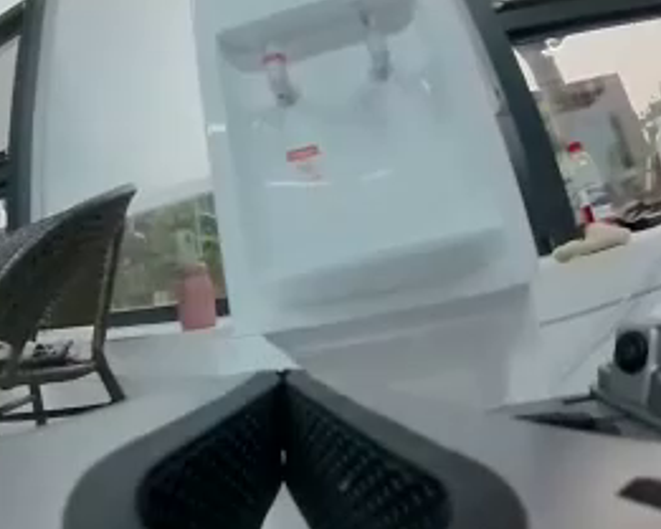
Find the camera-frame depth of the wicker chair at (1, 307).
31.0 cm, roughly.
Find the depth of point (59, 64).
120.7 cm, roughly.
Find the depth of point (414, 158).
38.1 cm, roughly.
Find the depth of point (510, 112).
89.3 cm, roughly.
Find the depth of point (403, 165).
38.2 cm, roughly.
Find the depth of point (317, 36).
39.4 cm, roughly.
